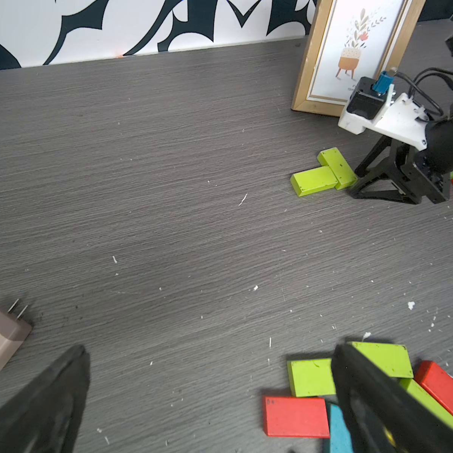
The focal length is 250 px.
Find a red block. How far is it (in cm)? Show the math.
Location: (296, 417)
Edge pixels: (264, 416), (326, 417)
Size in pixels = sqrt((326 - 264)^2 + (417 - 416)^2) = 62 px
True size: about 5.9 cm
Depth = focal length * true size / size in pixels = 250 * 5.9 / 62 = 23.8 cm
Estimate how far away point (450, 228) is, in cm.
35.4
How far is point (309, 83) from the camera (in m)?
0.40
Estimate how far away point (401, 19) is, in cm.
35.3
